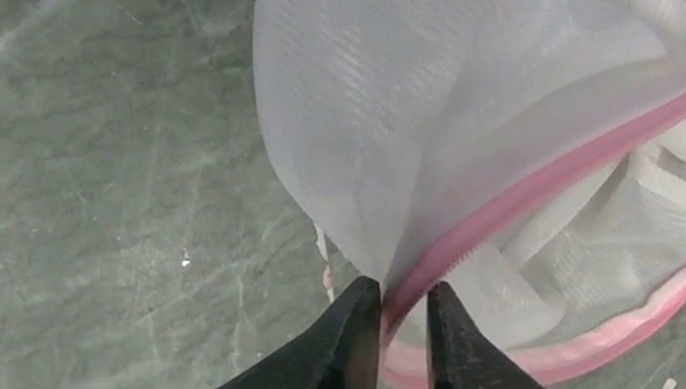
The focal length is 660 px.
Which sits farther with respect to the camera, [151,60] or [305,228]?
[305,228]

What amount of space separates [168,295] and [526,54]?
157 millimetres

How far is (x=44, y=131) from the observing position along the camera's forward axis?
22.0cm

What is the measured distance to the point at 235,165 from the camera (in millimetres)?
238

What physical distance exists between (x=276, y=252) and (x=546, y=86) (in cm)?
13.2

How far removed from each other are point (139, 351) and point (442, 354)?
0.180 meters

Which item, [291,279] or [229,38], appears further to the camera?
[291,279]

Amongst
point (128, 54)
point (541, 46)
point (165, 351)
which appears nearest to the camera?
point (541, 46)

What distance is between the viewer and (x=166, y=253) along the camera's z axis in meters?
0.241

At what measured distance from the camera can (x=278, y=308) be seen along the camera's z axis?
25.8 cm

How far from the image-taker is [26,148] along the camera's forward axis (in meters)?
0.220

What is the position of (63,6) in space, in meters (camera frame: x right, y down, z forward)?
(-0.083, -0.056, 0.211)

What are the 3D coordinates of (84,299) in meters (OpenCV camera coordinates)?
(-0.088, 0.036, 0.238)

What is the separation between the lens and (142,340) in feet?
0.813

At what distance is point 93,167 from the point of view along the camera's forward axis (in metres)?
0.226

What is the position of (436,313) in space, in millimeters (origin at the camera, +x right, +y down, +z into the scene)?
(17, 21, 115)

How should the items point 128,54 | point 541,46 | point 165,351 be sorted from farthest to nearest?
point 165,351 → point 128,54 → point 541,46

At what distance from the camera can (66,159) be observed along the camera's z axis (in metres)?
0.223

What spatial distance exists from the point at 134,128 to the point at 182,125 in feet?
0.048

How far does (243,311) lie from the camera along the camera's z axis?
0.255 metres

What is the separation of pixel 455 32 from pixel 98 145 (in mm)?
128

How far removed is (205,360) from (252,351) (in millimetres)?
18

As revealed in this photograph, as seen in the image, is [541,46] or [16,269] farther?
[16,269]
